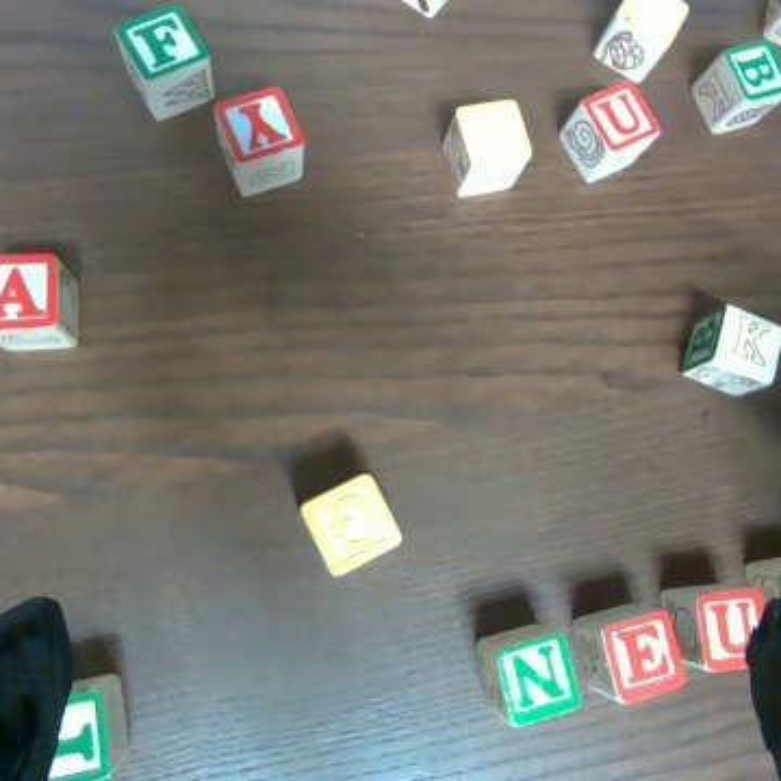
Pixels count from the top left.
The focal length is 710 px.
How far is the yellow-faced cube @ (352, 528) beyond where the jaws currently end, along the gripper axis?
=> It's 14.8 cm.
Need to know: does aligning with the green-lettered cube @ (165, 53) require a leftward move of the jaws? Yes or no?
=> yes
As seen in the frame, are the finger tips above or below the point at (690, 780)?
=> In the frame, the finger tips are above the point at (690, 780).
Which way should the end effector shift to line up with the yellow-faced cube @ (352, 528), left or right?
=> That's left.
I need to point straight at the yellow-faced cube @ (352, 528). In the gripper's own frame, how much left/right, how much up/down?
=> It's 1.9 cm left and 9.4 cm down in the gripper's frame.
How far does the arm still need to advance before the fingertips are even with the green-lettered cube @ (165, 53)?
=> About 25.9 cm along the axis.
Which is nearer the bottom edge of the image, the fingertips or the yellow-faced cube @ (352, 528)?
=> The fingertips are closer to the bottom edge than the yellow-faced cube @ (352, 528).
